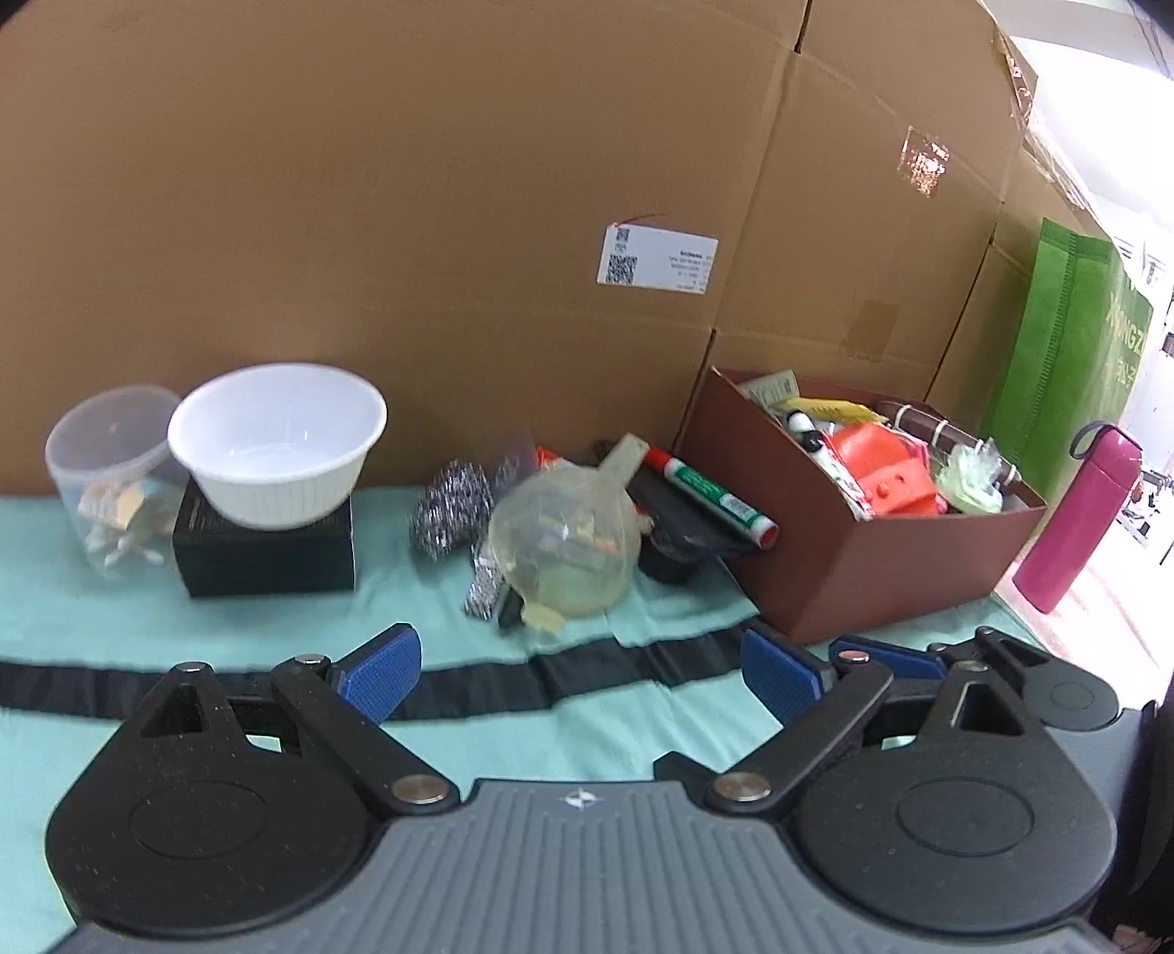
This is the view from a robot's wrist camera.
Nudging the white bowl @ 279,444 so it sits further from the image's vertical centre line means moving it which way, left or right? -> left
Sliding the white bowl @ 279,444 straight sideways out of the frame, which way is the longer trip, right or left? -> right
